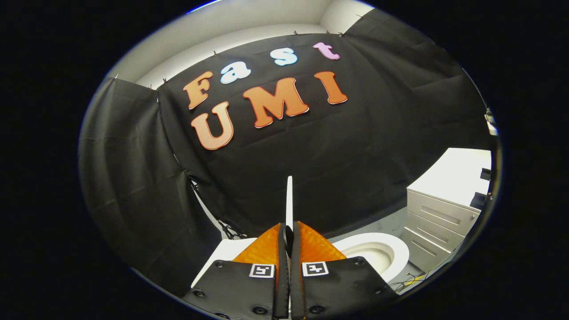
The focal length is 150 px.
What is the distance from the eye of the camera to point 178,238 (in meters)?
0.68

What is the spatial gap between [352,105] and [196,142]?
1302 mm

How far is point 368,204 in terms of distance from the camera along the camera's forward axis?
1162 mm

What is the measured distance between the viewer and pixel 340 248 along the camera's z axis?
21.06 inches

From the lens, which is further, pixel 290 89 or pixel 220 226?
pixel 220 226

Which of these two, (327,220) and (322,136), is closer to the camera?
(322,136)

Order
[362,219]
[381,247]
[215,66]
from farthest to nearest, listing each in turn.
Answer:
[362,219], [215,66], [381,247]

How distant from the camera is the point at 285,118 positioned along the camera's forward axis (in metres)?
0.97

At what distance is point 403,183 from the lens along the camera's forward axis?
110.1 centimetres

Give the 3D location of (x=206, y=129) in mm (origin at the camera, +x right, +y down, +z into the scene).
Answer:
(-636, -321, 959)

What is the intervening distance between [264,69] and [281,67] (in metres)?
0.13

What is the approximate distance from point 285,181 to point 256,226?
0.64 meters

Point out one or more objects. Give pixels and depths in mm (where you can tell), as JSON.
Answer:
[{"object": "pale cabinet", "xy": [437, 217]}, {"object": "toilet lid", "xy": [289, 200]}, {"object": "black cloth wall", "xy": [355, 146], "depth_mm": 1030}, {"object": "open toilet bowl", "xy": [376, 253], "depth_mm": 476}]

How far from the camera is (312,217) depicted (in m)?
1.19

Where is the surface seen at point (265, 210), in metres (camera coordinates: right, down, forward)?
(-0.204, 0.444, 1.188)

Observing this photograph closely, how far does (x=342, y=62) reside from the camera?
89.4 centimetres

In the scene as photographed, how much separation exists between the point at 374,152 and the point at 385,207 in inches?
26.58

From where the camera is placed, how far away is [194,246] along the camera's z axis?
790mm
